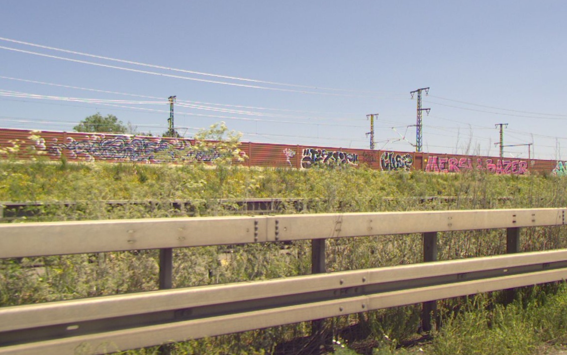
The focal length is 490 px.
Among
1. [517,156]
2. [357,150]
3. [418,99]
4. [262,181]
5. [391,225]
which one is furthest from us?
[418,99]

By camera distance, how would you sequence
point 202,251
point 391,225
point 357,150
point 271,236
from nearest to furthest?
point 271,236 → point 202,251 → point 391,225 → point 357,150

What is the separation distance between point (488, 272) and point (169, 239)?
3.15m

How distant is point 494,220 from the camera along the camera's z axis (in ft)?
16.6

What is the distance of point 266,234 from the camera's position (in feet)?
11.9

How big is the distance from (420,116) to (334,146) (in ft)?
76.4

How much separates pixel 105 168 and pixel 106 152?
2.49 m

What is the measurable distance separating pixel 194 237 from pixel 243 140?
1531 inches

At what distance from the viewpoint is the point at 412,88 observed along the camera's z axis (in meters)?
67.7

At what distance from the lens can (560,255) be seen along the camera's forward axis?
540 centimetres

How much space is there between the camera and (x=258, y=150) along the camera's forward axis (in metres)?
42.9

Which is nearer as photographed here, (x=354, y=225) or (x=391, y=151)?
(x=354, y=225)

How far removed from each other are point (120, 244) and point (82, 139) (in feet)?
114

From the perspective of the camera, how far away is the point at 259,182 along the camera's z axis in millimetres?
37695

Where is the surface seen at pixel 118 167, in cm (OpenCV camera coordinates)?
(-1163, -70, 3402)

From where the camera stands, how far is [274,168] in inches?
1643

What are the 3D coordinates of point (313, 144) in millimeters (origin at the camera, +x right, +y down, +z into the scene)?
(2759, -2999, 45996)

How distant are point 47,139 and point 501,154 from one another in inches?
2017

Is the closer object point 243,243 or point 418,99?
point 243,243

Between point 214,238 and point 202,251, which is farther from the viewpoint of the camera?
point 202,251

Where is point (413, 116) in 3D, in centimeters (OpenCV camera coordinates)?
(1749, -795, 6682)

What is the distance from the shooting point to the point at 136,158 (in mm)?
36985

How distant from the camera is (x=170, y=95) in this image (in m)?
72.9
